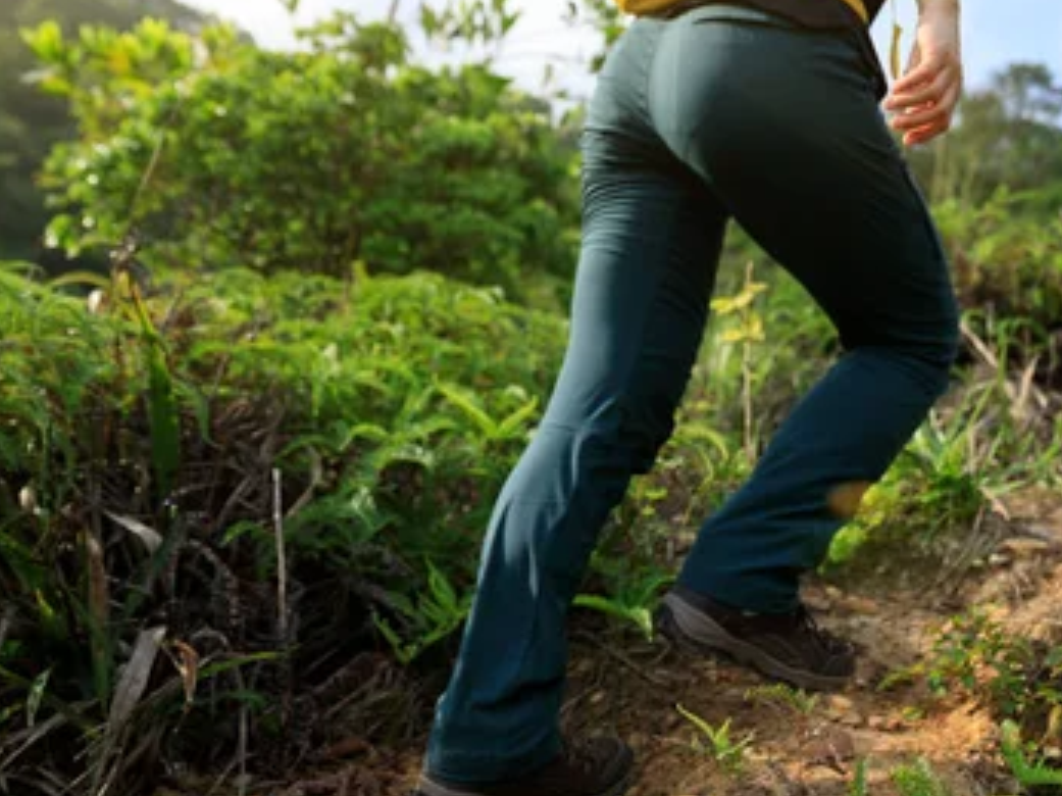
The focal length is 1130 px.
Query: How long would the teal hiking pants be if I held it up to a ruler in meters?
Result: 0.96m
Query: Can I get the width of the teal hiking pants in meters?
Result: 0.44m
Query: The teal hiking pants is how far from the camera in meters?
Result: 1.37m
